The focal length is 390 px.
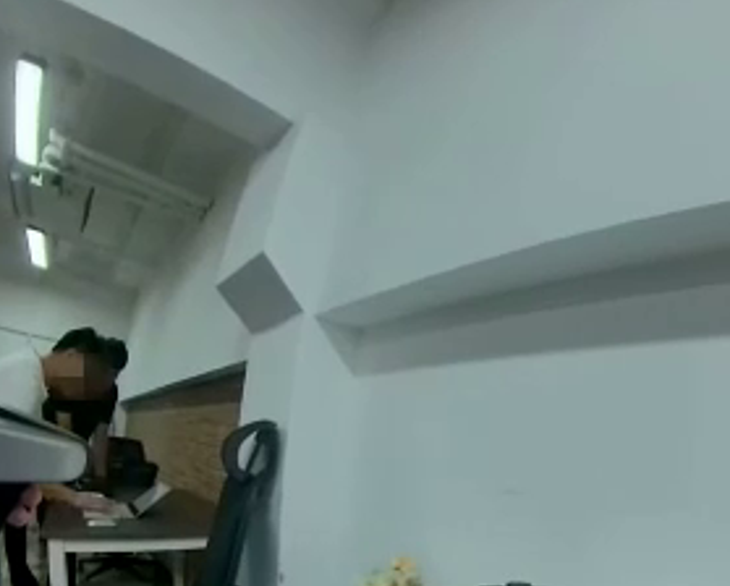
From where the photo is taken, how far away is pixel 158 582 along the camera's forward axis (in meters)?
2.36

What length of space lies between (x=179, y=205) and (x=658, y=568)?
12.141ft

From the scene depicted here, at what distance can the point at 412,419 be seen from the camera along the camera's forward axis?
3.126 feet

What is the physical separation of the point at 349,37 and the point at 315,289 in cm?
111.9

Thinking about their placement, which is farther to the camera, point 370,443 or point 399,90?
point 399,90

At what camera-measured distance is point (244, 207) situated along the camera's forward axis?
149.3 centimetres

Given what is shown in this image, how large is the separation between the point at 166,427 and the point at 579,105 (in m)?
3.34

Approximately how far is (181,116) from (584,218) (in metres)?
3.15

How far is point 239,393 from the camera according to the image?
196.1 centimetres

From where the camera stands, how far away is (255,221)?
4.328 ft

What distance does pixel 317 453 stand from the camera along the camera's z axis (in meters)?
1.07

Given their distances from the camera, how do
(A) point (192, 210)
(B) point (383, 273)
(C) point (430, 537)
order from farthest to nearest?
(A) point (192, 210) > (B) point (383, 273) > (C) point (430, 537)

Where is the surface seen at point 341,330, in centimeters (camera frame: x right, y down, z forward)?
(-7.2, 11.1, 122.2)

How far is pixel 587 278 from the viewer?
2.304ft

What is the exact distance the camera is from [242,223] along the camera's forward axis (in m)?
1.44

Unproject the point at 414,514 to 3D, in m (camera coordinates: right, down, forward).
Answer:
(0.093, 0.518, 0.845)

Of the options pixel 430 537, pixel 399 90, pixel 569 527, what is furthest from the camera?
pixel 399 90

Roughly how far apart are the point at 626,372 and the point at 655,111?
1.512 ft

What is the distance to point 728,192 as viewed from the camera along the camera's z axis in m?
0.40

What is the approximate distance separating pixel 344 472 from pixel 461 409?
45.3cm

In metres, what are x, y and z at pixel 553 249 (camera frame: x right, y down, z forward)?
(0.317, -0.087, 0.644)

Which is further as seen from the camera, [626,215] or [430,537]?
[430,537]

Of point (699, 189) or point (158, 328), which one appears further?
point (158, 328)
